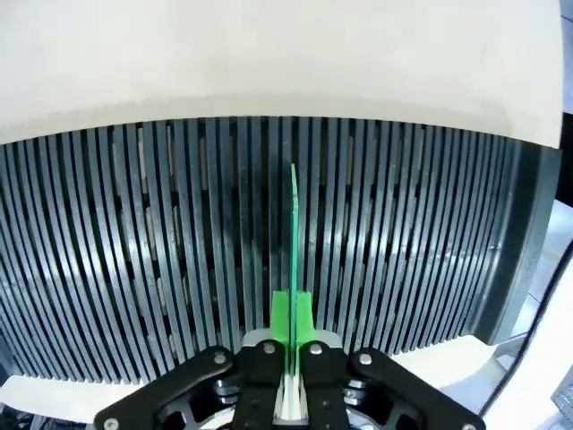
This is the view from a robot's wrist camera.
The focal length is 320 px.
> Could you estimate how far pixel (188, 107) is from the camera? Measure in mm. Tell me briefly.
The camera is separated from pixel (188, 107) by 167 millimetres.
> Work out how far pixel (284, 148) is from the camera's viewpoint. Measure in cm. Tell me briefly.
The range from the camera to pixel (284, 148) is 16 centimetres.
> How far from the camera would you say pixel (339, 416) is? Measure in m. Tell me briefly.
Pixel (339, 416) is at a depth of 0.07 metres.
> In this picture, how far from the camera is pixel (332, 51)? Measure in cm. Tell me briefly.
The depth of pixel (332, 51) is 17 centimetres.
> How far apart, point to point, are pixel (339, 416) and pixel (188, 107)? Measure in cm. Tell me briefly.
A string stretched from pixel (339, 416) to pixel (188, 107) would measure 16 centimetres.
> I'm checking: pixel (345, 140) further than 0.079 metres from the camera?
Yep
